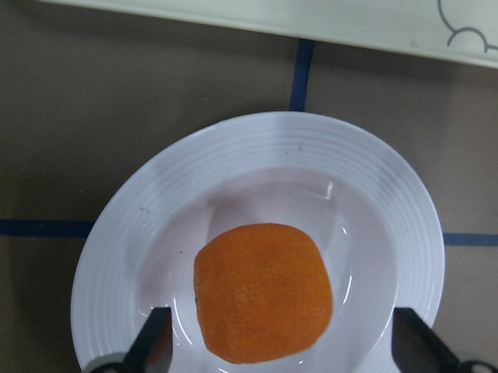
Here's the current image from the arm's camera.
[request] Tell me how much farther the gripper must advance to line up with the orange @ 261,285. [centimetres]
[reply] 3.1
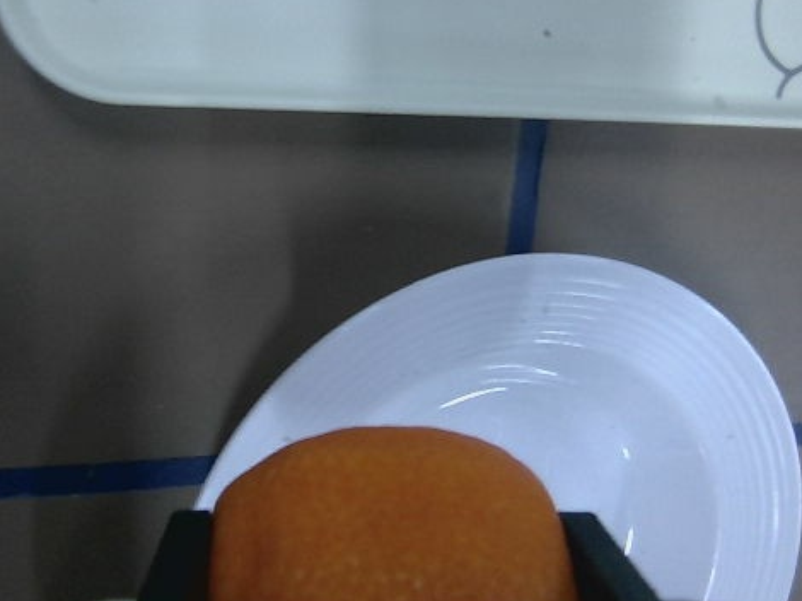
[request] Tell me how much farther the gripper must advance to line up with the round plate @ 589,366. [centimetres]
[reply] 8.6
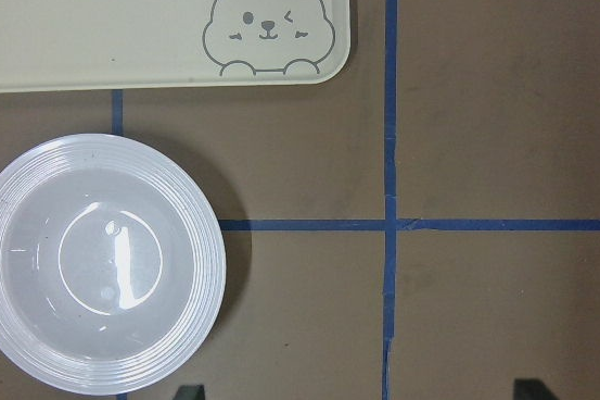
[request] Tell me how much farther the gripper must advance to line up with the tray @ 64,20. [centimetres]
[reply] 29.9
